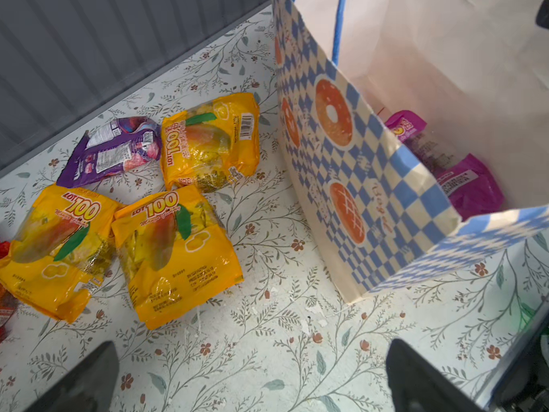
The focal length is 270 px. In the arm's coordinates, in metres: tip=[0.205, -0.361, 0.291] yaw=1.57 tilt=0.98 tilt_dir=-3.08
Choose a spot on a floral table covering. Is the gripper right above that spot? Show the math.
Floral table covering: pixel (262, 294)
Where the gripper would land: (270, 362)
Error right in the picture ≈ -0.008 m
Error up in the picture ≈ 0.077 m
Picture right, in the arm's axes = (cos(yaw), sin(yaw)) = (cos(1.57), sin(1.57)) = (0.001, 1.000)
Picture up, in the arm's axes = (-sin(yaw), cos(yaw)) = (-1.000, 0.001)
Move = error right × picture right + error up × picture up = -0.008 × (0.001, 1.000) + 0.077 × (-1.000, 0.001) = (-0.077, -0.008) m
Target = tip + move = (0.205, -0.361) + (-0.077, -0.008) = (0.128, -0.369) m
Distance to move = √((-0.077)² + (-0.008)²) = 0.077 m
Lined up (within 0.02 m)? 0.077 ≥ 0.02, so no
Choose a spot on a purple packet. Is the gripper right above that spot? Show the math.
Purple packet: pixel (115, 152)
Where the gripper would land: (270, 362)
Error right in the picture ≈ -0.241 m
Error up in the picture ≈ 0.284 m
Picture right, in the arm's axes = (cos(yaw), sin(yaw)) = (cos(1.57), sin(1.57)) = (0.001, 1.000)
Picture up, in the arm's axes = (-sin(yaw), cos(yaw)) = (-1.000, 0.001)
Move = error right × picture right + error up × picture up = -0.241 × (0.001, 1.000) + 0.284 × (-1.000, 0.001) = (-0.284, -0.241) m
Target = tip + move = (0.205, -0.361) + (-0.284, -0.241) = (-0.079, -0.602) m
Distance to move = √((-0.284)² + (-0.241)²) = 0.372 m
Lined up (within 0.02 m)? 0.372 ≥ 0.02, so no
